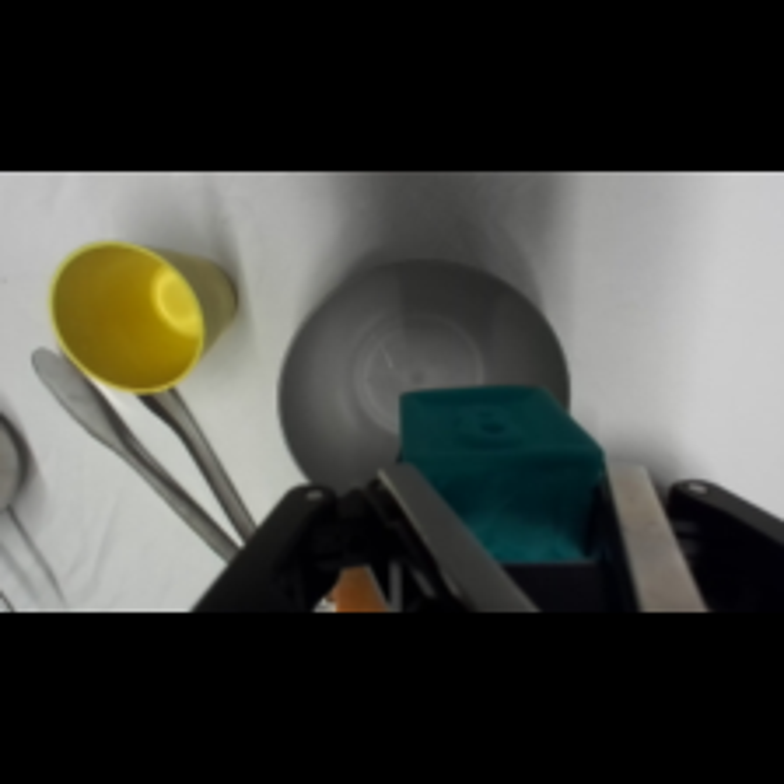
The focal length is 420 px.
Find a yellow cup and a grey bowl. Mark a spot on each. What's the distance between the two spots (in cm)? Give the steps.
Yellow cup: at (134, 320), depth ≈ 27.1 cm
Grey bowl: at (386, 334), depth ≈ 29.0 cm
Gap across the image ≈ 16.1 cm
Depth gap = 29.0 - 27.1 = 1.9 cm
Total distance = √(gap across the image² + depth gap²) = √(16.1² + 1.9²) = 16.2 cm
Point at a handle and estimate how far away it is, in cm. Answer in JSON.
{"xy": [169, 407], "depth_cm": 30.5}
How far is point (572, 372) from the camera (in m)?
0.306
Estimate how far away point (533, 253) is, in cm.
27.9
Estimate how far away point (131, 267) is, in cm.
25.4
